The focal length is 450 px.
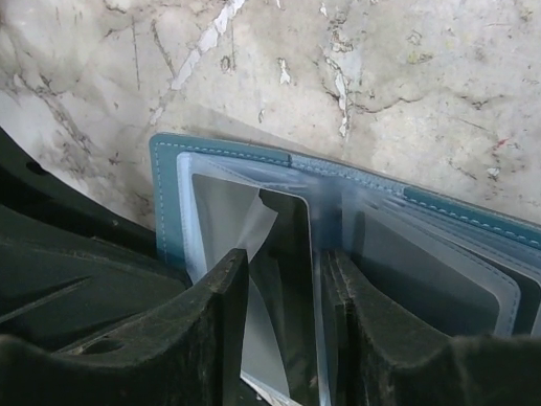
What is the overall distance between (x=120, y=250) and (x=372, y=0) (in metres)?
0.126

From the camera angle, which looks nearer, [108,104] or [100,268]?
[100,268]

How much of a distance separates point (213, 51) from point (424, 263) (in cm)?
11.0

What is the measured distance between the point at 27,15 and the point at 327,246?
25.9cm

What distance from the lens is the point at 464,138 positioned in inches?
4.45

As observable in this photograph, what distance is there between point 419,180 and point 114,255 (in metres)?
0.114

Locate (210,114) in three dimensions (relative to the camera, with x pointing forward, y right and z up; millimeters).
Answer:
(186, -24, 36)

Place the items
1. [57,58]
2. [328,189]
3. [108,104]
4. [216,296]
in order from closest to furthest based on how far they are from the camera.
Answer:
[216,296], [328,189], [108,104], [57,58]

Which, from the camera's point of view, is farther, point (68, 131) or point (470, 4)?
point (68, 131)

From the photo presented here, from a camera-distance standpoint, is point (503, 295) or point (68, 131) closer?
point (503, 295)

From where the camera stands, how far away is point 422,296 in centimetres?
12.8

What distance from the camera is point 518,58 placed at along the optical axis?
9.9 cm

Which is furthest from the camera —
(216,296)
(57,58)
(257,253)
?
(57,58)

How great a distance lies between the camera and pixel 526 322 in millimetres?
109

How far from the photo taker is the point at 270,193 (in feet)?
0.500

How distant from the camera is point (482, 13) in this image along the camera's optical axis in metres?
0.102

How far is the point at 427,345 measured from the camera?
7.1 cm

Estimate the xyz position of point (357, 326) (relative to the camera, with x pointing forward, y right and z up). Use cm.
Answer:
(8.5, 1.7, -2.4)

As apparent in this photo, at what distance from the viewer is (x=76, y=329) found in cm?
18.4

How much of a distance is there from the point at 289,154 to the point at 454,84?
6.1 cm

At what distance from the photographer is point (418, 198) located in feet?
0.408

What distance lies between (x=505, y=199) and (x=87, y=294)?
150mm

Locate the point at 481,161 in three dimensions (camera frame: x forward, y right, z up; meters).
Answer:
(0.111, 0.054, 0.011)
